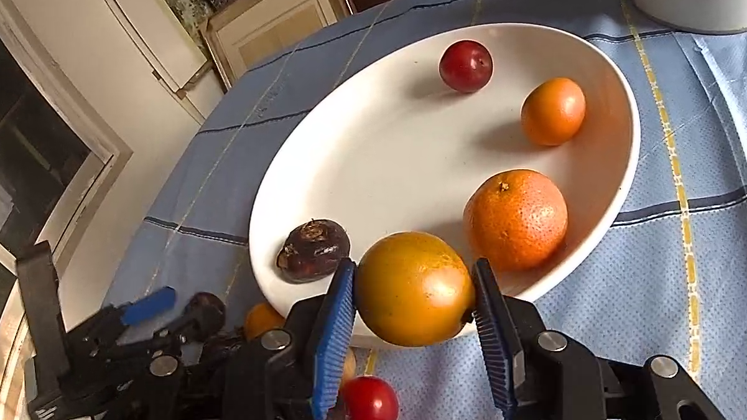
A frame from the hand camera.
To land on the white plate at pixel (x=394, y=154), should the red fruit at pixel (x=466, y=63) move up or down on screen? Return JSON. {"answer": "down"}
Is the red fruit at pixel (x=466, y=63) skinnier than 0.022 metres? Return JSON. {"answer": false}
